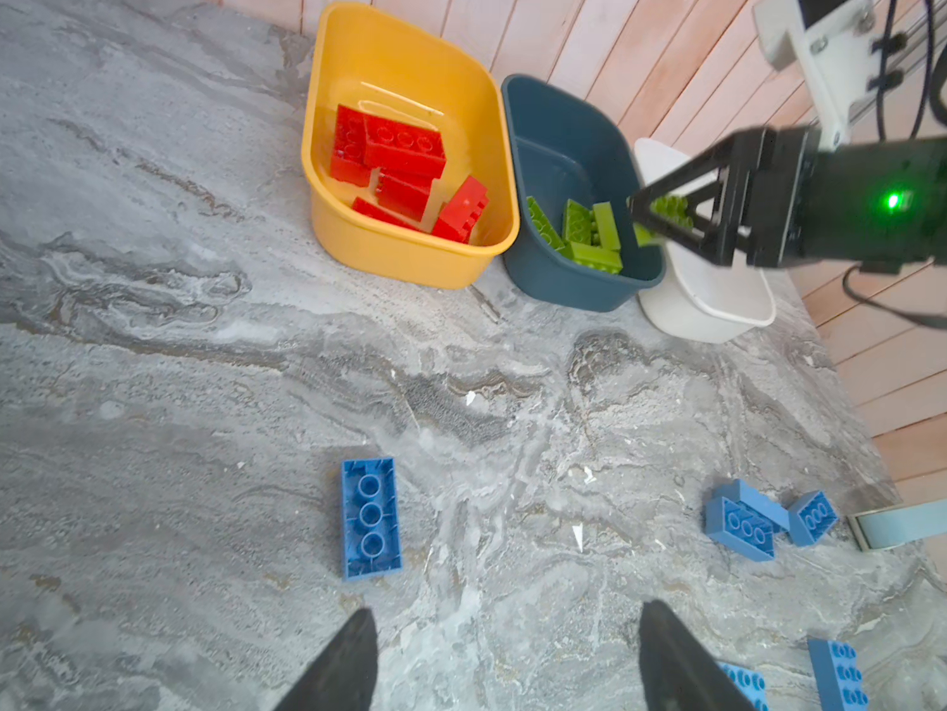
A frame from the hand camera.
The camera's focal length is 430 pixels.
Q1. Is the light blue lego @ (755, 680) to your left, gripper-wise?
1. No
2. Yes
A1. 1. No

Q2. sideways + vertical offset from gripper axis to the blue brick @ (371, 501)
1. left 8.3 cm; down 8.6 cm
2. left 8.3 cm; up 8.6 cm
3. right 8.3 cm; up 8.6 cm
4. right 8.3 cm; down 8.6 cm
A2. 1. left 8.3 cm; down 8.6 cm

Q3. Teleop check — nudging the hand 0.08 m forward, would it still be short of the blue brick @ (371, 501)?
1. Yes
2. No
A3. 1. Yes

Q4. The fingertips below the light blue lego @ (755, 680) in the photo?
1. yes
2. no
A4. 2. no

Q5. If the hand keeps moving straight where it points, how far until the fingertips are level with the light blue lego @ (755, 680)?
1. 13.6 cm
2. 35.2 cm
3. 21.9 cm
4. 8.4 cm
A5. 1. 13.6 cm

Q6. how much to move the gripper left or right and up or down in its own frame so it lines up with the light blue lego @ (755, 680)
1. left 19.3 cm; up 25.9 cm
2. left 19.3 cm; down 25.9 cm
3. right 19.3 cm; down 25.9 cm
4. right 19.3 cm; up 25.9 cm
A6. 3. right 19.3 cm; down 25.9 cm

